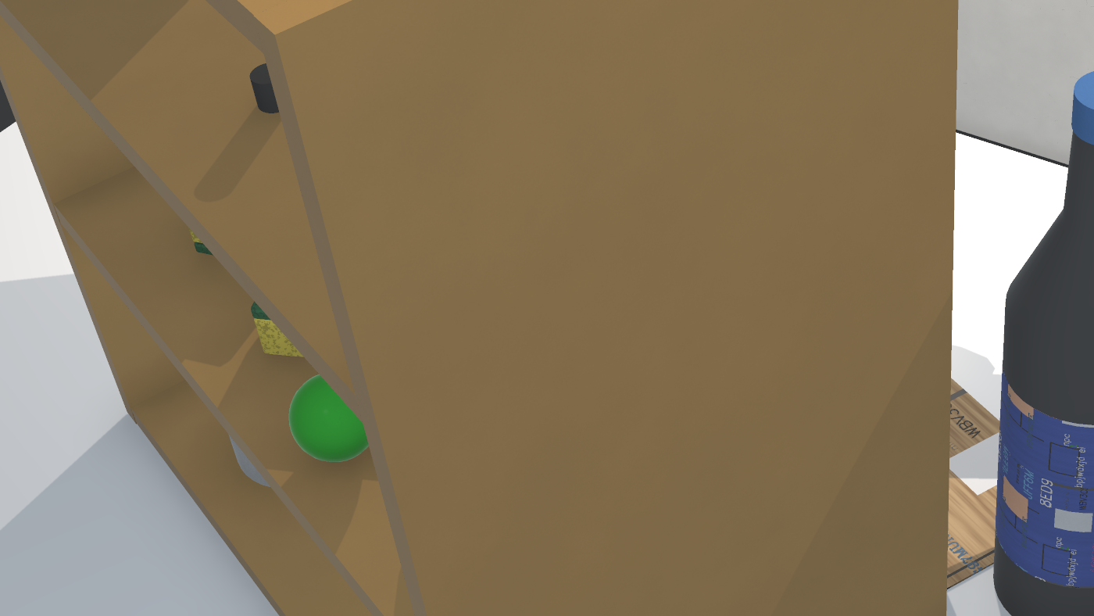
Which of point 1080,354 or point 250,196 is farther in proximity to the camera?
point 1080,354

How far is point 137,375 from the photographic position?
1111 mm

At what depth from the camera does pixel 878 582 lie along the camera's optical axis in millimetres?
878

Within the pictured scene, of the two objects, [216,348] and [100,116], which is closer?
[100,116]

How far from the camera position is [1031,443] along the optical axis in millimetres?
856

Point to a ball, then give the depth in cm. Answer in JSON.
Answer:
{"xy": [325, 423], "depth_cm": 81.9}

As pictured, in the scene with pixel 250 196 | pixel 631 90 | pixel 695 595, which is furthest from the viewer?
pixel 695 595

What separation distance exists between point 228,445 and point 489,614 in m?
0.394

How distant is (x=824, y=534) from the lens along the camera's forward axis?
0.831 metres

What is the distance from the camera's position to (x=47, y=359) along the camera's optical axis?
1.187 m

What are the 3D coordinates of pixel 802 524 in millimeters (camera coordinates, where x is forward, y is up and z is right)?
(817, -93, 110)

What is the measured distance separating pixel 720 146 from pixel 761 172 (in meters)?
0.027

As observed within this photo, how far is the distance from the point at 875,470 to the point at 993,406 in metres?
0.249

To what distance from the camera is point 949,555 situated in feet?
3.208

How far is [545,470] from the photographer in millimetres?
703

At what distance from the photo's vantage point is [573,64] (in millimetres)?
608

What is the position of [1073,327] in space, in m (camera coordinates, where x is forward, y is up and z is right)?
(0.805, -0.008, 0.223)

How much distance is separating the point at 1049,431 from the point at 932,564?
95mm
